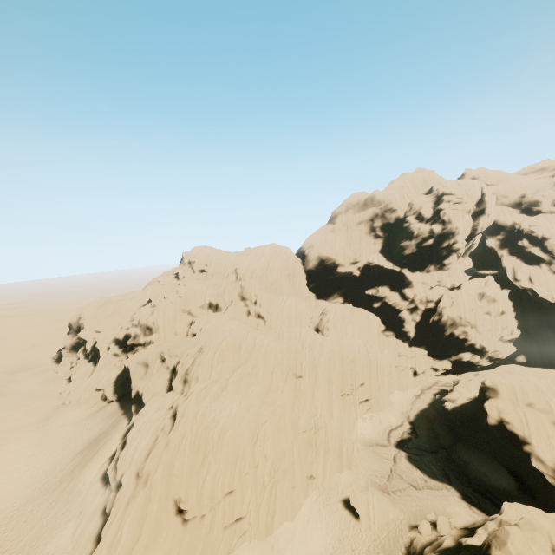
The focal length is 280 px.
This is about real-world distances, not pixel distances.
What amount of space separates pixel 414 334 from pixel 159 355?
47338 millimetres

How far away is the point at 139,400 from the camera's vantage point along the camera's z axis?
39312 millimetres

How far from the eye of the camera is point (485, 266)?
70.1m

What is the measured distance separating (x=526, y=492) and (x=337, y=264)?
4704cm

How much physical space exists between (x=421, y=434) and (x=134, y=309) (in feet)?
214

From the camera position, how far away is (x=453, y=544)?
21.1 m

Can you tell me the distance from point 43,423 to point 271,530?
125 feet

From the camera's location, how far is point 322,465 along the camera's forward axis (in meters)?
32.8

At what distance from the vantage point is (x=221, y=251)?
67.8 meters

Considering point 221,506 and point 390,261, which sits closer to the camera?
point 221,506

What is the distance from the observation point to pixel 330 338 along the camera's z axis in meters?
49.6

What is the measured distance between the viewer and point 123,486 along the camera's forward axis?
2600 cm

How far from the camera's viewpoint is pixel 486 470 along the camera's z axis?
30562 millimetres

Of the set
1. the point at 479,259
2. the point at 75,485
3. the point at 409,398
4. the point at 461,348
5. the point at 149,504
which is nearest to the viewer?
the point at 149,504

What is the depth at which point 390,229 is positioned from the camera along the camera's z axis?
66.0m

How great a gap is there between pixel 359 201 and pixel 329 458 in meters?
60.2

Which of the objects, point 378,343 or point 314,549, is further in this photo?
point 378,343

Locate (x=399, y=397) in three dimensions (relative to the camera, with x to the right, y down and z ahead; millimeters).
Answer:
(21089, 20789, 48031)

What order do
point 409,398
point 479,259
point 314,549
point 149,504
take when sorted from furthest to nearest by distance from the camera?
point 479,259 → point 409,398 → point 314,549 → point 149,504

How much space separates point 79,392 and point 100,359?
6884 millimetres

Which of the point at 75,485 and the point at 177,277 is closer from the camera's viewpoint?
the point at 75,485

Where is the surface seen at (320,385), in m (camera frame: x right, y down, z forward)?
(6.03, 15.16, 38.97)

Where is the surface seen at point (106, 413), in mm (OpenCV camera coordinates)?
(-26867, 21290, 43531)
